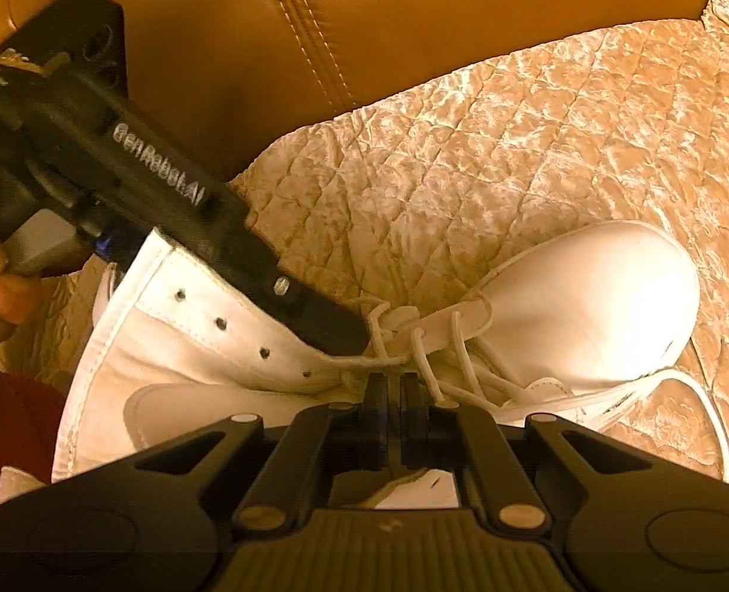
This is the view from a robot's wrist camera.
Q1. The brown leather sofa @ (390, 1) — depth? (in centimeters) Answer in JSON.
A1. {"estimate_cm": 35.0}

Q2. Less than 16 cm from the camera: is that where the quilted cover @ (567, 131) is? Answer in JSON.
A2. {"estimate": false}

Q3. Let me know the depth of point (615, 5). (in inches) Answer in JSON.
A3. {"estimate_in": 13.4}

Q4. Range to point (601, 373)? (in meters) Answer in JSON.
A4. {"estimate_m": 0.213}

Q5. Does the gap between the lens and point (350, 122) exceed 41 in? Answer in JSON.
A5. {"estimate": false}

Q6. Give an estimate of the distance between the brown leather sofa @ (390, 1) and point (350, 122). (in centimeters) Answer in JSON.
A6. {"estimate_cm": 13.1}

